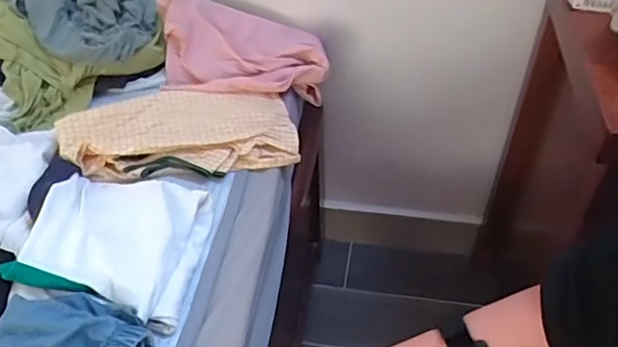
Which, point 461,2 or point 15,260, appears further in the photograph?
point 461,2

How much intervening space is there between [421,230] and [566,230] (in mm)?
316

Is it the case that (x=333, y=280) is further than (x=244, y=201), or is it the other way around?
(x=333, y=280)

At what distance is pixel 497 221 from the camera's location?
117.4 centimetres

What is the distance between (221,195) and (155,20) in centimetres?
34.3

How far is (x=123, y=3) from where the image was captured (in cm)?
89.9

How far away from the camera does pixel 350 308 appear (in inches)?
46.16

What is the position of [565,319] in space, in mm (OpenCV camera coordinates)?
(205, 117, 429)

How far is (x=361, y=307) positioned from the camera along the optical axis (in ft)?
3.87

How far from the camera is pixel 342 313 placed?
3.800 ft

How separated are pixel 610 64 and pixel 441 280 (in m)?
0.81

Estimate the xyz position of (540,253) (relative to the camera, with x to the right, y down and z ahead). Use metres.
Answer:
(0.494, 0.171, 1.148)

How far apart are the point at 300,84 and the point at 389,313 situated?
0.57 m

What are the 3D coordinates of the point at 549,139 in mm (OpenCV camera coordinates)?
(440, -63, 982)

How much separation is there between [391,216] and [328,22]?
1.695ft

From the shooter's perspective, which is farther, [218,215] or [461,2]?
[461,2]

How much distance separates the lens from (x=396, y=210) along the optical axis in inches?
48.99

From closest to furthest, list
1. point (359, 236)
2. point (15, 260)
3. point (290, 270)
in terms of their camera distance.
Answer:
point (15, 260), point (290, 270), point (359, 236)

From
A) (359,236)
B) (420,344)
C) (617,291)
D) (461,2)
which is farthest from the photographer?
(359,236)

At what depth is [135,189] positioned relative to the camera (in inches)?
25.86

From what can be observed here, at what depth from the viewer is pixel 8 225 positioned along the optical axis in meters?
0.63

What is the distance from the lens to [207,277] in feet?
2.04

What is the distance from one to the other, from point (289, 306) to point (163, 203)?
593 mm
